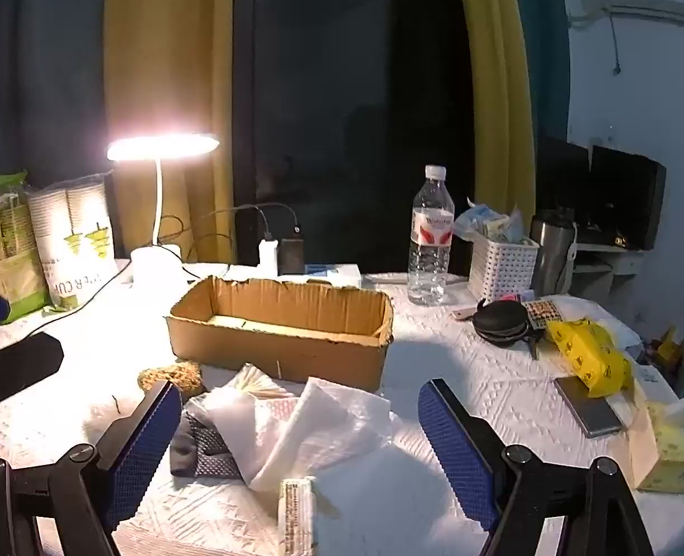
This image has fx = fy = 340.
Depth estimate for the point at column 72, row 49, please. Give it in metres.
0.452 m, roughly.
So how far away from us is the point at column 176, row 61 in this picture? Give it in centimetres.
Roughly 55.2 cm.
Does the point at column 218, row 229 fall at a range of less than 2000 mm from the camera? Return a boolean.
True
